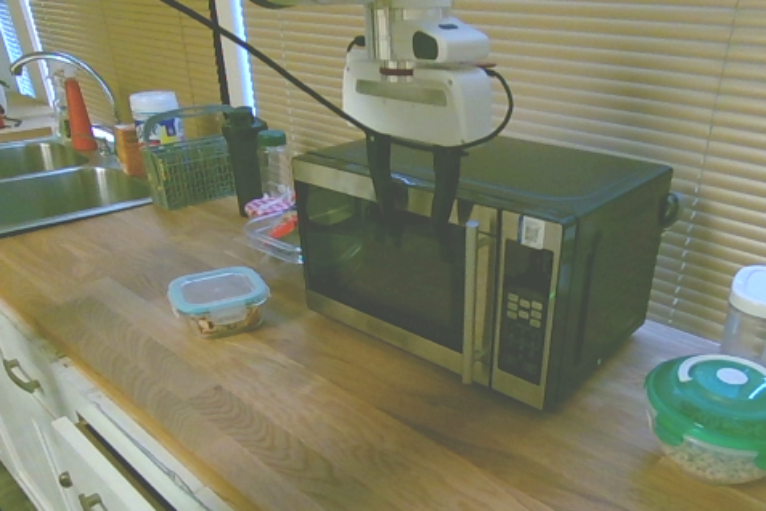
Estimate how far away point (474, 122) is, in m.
0.60
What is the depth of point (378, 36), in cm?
61.0
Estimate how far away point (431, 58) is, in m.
0.59
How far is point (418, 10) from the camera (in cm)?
59.1
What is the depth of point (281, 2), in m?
0.59
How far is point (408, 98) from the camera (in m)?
0.65
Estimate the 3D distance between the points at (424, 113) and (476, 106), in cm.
6.3
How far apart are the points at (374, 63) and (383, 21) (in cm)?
6.6
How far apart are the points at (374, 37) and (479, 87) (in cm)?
11.6
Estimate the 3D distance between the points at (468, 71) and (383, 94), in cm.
12.0
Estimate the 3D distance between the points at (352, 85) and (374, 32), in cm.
9.8
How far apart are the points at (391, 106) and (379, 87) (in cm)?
2.7
